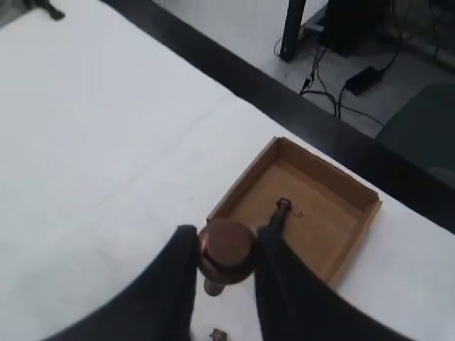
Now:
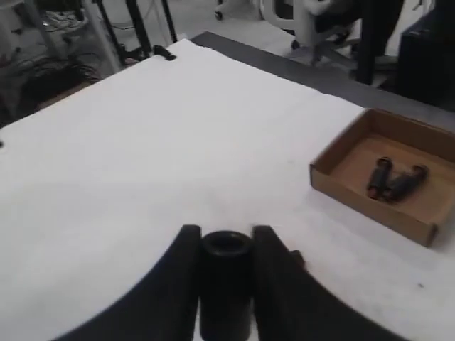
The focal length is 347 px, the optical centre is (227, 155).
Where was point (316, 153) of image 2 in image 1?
[220, 184]
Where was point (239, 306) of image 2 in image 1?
moved
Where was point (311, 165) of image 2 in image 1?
[207, 220]
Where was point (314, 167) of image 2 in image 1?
[211, 220]
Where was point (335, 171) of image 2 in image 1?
[235, 210]
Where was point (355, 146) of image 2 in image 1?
[259, 177]
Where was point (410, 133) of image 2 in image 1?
[314, 169]
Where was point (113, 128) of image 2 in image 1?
out of view
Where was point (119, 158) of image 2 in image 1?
out of view
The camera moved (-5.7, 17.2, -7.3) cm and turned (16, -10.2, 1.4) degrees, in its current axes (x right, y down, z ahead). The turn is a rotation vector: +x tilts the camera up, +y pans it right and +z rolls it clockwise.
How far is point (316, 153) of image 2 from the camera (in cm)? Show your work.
In image 1: (220, 184)
Lens distortion: small
Without the rotation = (220, 184) rotated by (-16, 10.2, -1.4) degrees = (286, 287)
Shift in y = 287 − 153 = 134 px
Pixels from centre = 287 − 155 = 132 px
Depth = (focal length × move down − pixels from centre × move ahead) ÷ shift = (347 × 17.2 − 132 × (-7.3)) ÷ 134 = (5968.4 − (-963.6)) ÷ 134 = 6932 ÷ 134 = 51.7 cm
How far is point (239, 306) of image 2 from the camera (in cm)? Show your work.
In image 1: it moved, so can't triangulate
Depth by eye ≈ 10.6 cm
